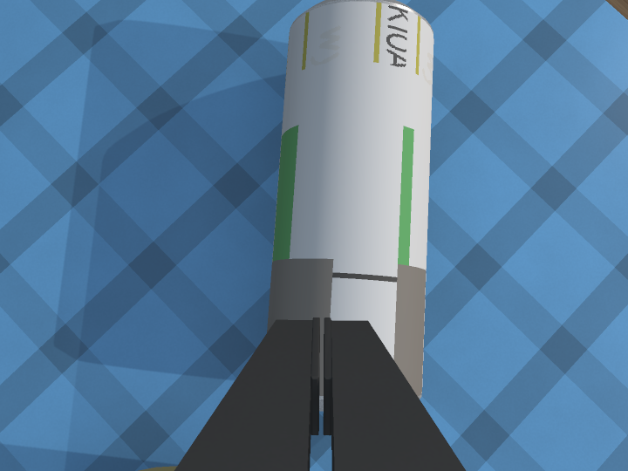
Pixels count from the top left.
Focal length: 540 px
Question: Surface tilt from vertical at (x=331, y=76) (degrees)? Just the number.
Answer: 65

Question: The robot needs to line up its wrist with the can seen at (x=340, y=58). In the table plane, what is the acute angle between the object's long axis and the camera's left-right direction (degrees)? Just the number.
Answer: 86

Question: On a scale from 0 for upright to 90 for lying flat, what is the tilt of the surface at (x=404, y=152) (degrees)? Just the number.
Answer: 57

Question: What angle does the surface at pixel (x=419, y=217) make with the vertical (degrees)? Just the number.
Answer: 36

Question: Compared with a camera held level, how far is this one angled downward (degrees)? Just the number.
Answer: 82

